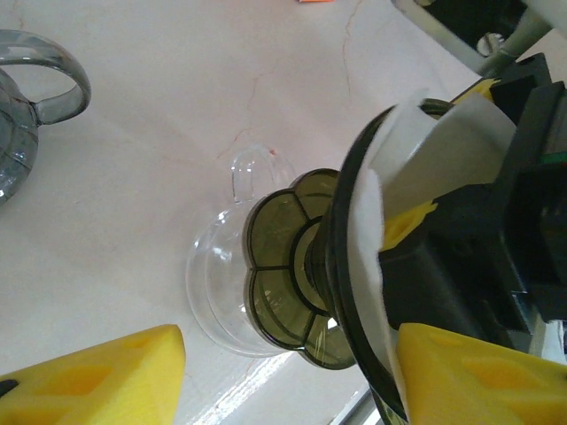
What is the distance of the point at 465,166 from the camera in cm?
12.3

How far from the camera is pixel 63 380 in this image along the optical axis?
6.8cm

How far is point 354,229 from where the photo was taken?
8.9 cm

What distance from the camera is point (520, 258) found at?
89mm

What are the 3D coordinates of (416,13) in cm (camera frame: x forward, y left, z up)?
(9.4, -3.6, 5.4)

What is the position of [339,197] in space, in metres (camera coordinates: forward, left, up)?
(0.093, -0.015, 0.004)

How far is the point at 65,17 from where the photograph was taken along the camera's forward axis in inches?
9.29

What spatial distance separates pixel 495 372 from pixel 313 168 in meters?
0.25

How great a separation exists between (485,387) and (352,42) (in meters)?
0.37

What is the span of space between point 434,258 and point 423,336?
2.5 cm

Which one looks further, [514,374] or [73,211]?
[73,211]

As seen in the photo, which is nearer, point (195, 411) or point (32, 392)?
point (32, 392)

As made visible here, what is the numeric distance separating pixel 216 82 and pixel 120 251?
0.15m

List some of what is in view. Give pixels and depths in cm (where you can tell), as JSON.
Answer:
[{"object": "clear glass server", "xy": [210, 285]}, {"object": "white coffee filter", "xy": [444, 150], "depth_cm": 11.9}, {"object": "loop handle", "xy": [53, 89]}, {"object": "dripper", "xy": [284, 265], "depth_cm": 15.9}]

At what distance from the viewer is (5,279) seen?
19.1cm

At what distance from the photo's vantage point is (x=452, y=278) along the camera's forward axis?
0.328 ft

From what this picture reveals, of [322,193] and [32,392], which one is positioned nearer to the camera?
[32,392]

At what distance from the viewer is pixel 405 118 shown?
109 millimetres
